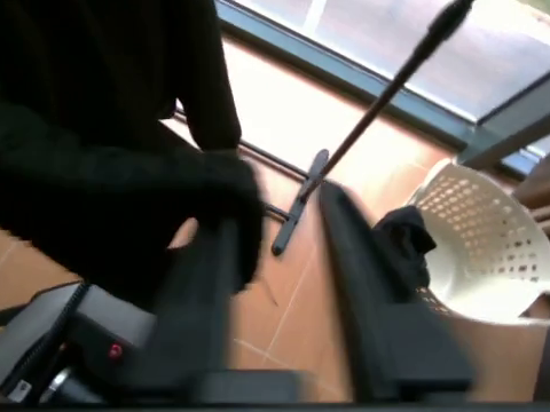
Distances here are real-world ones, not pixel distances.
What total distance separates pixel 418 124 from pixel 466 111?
17.6 centimetres

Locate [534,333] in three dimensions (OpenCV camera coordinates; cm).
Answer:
(92.0, 45.5, 136.8)

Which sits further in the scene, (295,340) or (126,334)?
(295,340)

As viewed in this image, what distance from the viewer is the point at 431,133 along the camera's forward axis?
4.741 ft

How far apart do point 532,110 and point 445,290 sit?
1.999 feet

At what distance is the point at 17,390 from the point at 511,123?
1506mm

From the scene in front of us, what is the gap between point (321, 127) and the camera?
1.367 m

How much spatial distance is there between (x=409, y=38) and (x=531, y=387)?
49.06 inches

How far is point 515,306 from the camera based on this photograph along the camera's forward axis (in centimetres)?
102.6

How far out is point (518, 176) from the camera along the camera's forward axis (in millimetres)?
1459

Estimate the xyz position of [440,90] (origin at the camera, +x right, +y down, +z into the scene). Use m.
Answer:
(0.600, -0.419, 1.387)

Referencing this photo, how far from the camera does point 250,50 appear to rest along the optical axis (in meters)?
1.408

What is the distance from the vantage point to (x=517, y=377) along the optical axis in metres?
1.305

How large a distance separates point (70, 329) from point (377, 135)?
1172 mm

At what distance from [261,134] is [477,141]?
77.0 centimetres

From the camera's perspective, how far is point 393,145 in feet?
4.642

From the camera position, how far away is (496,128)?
50.35 inches

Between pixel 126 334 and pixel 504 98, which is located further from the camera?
pixel 504 98

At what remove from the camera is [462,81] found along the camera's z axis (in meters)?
1.310

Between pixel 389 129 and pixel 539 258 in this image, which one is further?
pixel 389 129

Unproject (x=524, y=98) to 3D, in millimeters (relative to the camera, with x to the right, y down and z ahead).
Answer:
(781, -337, 1210)
